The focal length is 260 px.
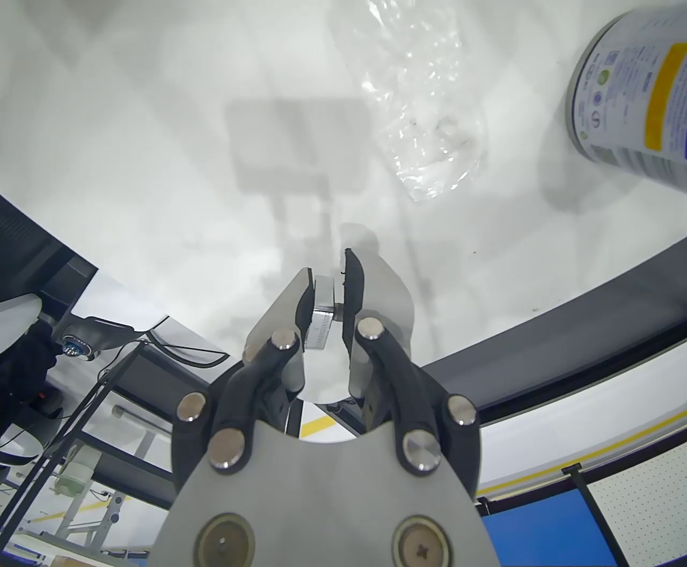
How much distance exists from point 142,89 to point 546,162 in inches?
7.62

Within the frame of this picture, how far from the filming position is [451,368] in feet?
1.65

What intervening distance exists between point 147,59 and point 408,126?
118 mm

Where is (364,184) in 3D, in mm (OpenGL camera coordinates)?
(15, 46, -129)

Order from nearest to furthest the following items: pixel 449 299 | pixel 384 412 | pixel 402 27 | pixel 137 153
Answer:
pixel 384 412 < pixel 402 27 < pixel 137 153 < pixel 449 299

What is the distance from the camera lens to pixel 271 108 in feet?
0.37

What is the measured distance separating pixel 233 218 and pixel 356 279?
8.1 centimetres

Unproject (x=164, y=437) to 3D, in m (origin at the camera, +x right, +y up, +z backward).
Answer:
(-0.966, -0.931, -1.412)

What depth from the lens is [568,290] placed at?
0.16 meters

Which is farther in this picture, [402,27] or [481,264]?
[481,264]

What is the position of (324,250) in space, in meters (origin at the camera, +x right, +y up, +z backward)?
(-0.006, 0.014, -0.152)

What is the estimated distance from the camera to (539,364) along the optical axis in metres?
0.50

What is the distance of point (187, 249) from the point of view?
0.16 metres

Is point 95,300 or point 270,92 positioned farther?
point 95,300

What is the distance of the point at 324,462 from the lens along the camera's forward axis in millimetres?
56

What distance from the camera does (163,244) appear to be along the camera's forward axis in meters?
0.15

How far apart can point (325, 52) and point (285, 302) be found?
0.338ft

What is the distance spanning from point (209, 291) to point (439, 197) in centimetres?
15.6

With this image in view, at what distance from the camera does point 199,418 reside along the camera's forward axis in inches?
2.67

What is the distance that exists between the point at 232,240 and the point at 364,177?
8.4cm

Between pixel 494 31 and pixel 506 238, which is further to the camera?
pixel 506 238

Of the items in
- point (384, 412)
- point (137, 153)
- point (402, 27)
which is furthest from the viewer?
point (137, 153)

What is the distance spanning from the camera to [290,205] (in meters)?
0.14
